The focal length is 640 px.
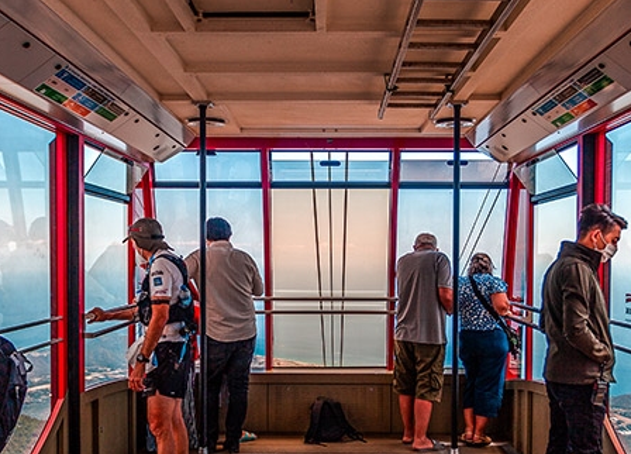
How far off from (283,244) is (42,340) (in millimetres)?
2588

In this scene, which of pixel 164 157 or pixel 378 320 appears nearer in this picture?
pixel 164 157

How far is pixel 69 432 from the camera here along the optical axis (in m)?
3.67

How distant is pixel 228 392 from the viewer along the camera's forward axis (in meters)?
4.77

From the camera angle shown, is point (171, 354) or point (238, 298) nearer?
point (171, 354)

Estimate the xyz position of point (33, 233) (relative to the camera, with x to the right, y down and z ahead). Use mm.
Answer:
(-1555, 42, 3557)

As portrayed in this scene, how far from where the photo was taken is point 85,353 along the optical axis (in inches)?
153

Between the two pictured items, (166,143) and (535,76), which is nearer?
(535,76)

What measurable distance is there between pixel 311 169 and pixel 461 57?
2722mm

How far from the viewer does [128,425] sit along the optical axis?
4.67 m

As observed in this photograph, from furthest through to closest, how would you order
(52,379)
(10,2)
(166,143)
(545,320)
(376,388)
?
1. (376,388)
2. (166,143)
3. (52,379)
4. (545,320)
5. (10,2)

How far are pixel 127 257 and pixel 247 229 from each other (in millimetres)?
1083

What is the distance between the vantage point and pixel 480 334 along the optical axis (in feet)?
15.6

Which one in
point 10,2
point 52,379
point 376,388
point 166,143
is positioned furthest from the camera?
point 376,388

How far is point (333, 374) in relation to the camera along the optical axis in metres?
5.39

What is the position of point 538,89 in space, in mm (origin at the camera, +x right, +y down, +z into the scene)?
(1141, -694, 3334)

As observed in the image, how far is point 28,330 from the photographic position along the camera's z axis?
339 cm

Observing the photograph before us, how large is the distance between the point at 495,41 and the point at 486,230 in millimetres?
2899

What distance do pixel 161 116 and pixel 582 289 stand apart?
8.65 feet

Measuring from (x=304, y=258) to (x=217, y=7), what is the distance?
10.7 feet

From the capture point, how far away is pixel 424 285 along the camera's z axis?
4708 millimetres

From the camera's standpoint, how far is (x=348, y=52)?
3314mm

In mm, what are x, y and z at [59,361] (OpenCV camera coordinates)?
(-1487, 788, 3699)
